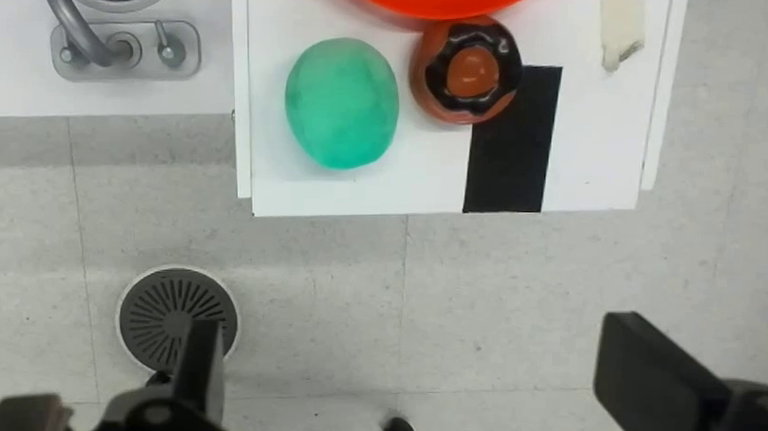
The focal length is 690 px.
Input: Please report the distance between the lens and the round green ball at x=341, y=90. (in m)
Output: The estimated depth of the round green ball at x=341, y=90 from the camera is 0.354 m.
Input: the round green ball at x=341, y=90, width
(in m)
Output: The round green ball at x=341, y=90 is approximately 0.059 m in width.
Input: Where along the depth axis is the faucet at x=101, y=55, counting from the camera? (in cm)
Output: The faucet at x=101, y=55 appears at a camera distance of 61.3 cm.
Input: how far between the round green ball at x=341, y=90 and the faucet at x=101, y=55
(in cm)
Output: The 3D distance between the round green ball at x=341, y=90 and the faucet at x=101, y=55 comes to 33.7 cm.
